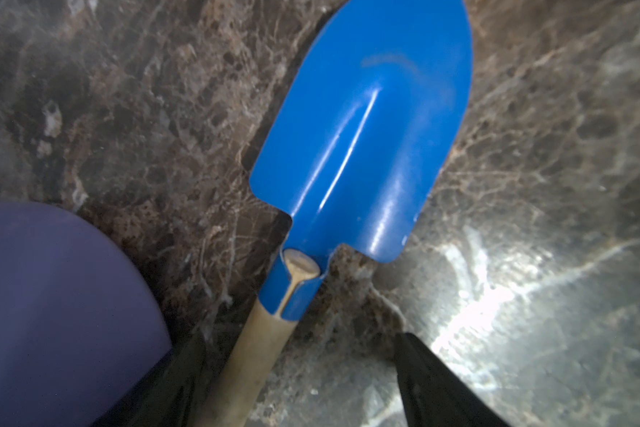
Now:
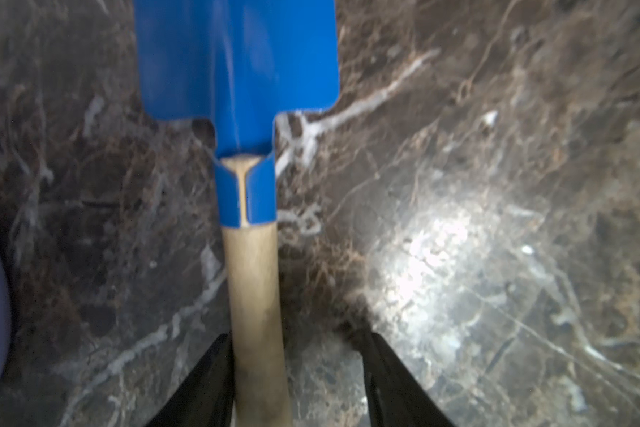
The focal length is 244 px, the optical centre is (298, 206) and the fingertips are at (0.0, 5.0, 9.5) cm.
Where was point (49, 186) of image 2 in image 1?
[227, 310]
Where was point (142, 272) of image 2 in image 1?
[302, 397]
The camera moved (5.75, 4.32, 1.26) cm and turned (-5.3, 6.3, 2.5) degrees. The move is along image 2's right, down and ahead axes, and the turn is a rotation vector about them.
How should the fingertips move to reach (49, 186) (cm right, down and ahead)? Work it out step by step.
In image 1: (227, 310)
Lens distortion: small
With the camera's turn undone = (227, 310) rotated by (5.3, -6.3, -2.5) degrees = (204, 291)
Parallax in x = 204 - 49 = 155 px
Pixels from centre = 204 - 298 = -94 px
Depth = (focal length * move right - pixels from centre * move ahead) / parallax = (244 * 5.75 - (-94) * 1.26) / 155 = (1403 - (-118.44)) / 155 = 1521.44 / 155 = 9.8 cm
Right of the camera = (x - centre x) * depth / focal length = (49 - 298) * 9.8 / 244 = -10.0 cm
Down from the camera = (y - centre y) * depth / focal length = (186 - 206) * 9.8 / 244 = -0.8 cm
Offset = (right, down, depth) - fingertips = (-10.0, -0.8, 9.8) - (0.0, 5.0, 9.5) = (-10.0, -5.8, 0.3) cm
Would closing now pinch that exact spot? no
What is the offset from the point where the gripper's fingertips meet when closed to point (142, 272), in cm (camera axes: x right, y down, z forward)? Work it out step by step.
In image 1: (302, 397)
Lens distortion: small
With the camera's turn undone = (302, 397) rotated by (5.3, -6.3, -2.5) degrees = (283, 364)
Parallax in x = 283 - 142 = 141 px
Pixels from centre = 283 - 298 = -15 px
Depth = (focal length * move right - pixels from centre * move ahead) / parallax = (244 * 5.75 - (-15) * 1.26) / 141 = (1403 - (-18.9)) / 141 = 1421.9 / 141 = 10.1 cm
Right of the camera = (x - centre x) * depth / focal length = (142 - 298) * 10.1 / 244 = -6.5 cm
Down from the camera = (y - centre y) * depth / focal length = (272 - 206) * 10.1 / 244 = 2.7 cm
Offset = (right, down, depth) - fingertips = (-6.5, 2.7, 10.1) - (0.0, 5.0, 9.5) = (-6.5, -2.3, 0.6) cm
Would closing now pinch that exact spot? no
